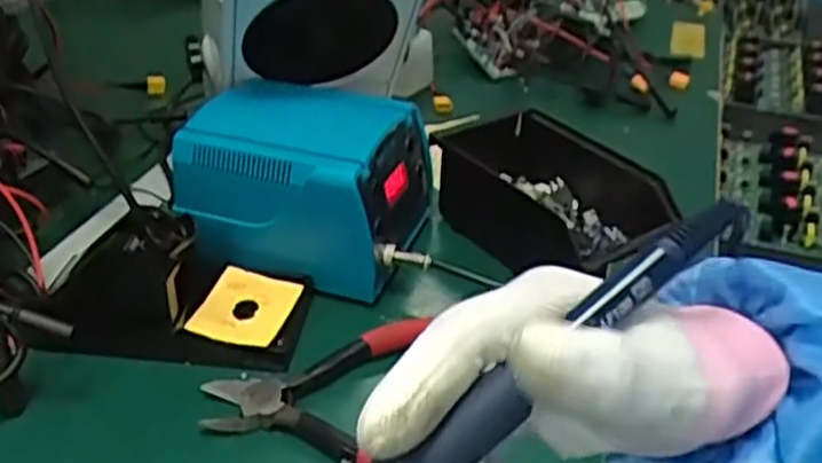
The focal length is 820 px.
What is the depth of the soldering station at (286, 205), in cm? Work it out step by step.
Edges: (172, 190), (432, 190)
True size ≈ 17.9 cm
Size in pixels = 432 - 172 = 260 px
Distance from the camera = focal length × true size / size in pixels = 820 × 17.9 / 260 = 56.5 cm
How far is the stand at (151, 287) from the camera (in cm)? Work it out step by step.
Edges: (25, 304), (302, 329)
True size ≈ 16.8 cm
Size in pixels = √((302 - 25)² + (329 - 304)²) = 278 px
Distance from the camera = focal length × true size / size in pixels = 820 × 16.8 / 278 = 49.6 cm
